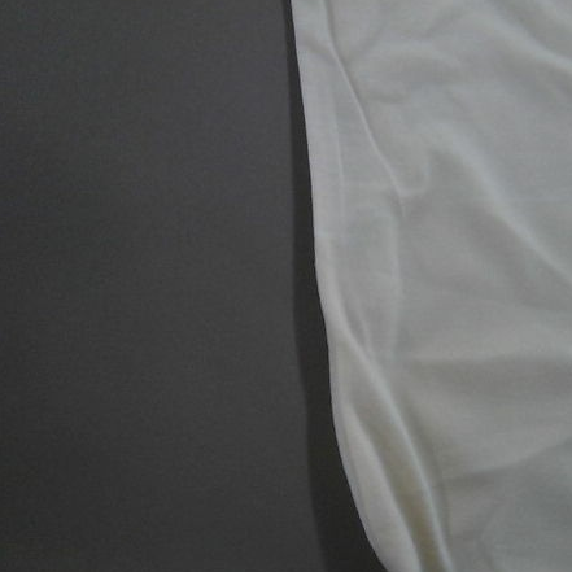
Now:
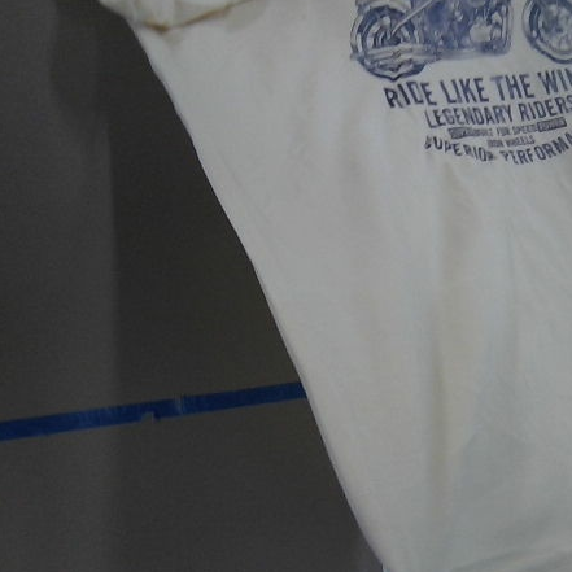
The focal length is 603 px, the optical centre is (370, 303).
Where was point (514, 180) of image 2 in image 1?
out of view
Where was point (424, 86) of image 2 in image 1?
out of view
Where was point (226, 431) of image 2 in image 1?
out of view
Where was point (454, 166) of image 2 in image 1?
out of view
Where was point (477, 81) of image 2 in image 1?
out of view
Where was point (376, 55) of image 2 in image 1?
out of view
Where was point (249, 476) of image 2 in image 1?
out of view
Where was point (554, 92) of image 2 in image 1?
out of view
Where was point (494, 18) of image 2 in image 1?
out of view
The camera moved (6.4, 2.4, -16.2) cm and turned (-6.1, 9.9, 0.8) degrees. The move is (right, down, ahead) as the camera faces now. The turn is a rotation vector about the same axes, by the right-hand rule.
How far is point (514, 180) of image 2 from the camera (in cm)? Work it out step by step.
Match in image 1: out of view, so can't triangulate
Depth ~ 34.2 cm
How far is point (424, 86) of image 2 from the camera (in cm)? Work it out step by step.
Match in image 1: out of view, so can't triangulate
Depth ~ 33.8 cm
